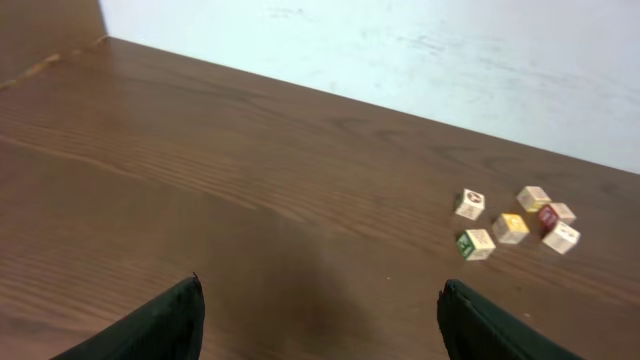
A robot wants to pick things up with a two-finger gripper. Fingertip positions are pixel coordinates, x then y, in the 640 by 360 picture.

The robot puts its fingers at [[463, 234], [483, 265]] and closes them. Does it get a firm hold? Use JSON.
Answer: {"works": true}

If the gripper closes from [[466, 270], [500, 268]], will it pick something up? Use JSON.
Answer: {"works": false, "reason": "misses"}

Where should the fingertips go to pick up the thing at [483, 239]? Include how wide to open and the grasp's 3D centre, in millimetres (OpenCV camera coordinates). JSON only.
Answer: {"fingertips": [[462, 225], [475, 273]], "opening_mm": 77, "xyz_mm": [196, 91, 434]}

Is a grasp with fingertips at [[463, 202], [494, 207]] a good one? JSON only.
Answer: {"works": false, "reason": "misses"}

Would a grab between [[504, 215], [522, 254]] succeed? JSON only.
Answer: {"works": true}

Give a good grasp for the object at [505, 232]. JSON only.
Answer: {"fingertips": [[495, 214], [517, 253]]}

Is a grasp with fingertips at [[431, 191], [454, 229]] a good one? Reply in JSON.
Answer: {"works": false, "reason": "misses"}

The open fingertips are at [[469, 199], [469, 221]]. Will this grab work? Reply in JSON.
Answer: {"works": true}

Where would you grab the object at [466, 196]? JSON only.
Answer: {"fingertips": [[449, 202], [483, 214]]}

